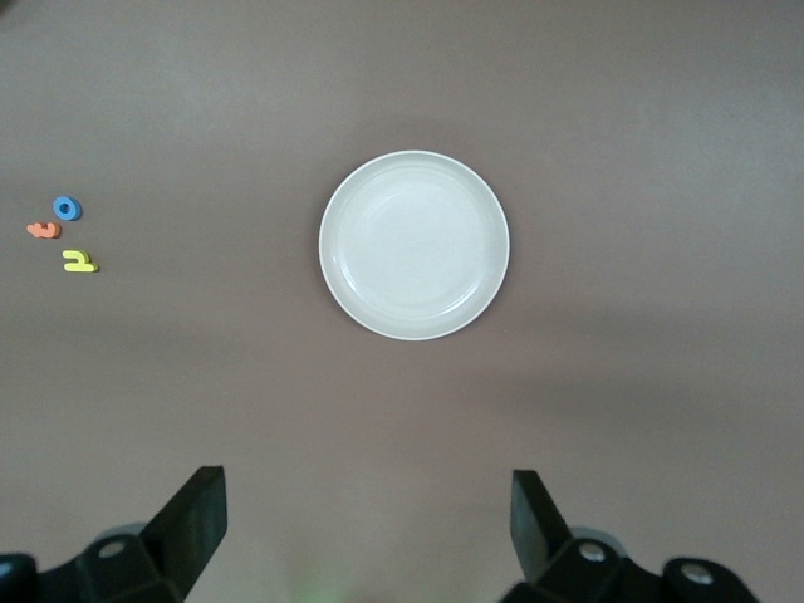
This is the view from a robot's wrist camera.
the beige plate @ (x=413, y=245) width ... 8 inches
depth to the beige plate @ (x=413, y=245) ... 21 inches
